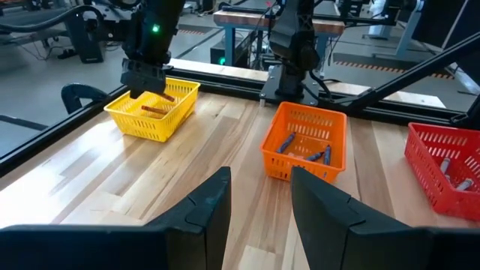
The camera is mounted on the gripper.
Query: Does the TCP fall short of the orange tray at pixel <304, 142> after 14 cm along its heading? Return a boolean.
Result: true
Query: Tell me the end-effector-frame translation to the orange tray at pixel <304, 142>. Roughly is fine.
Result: right: 10 cm, down: 10 cm and forward: 31 cm
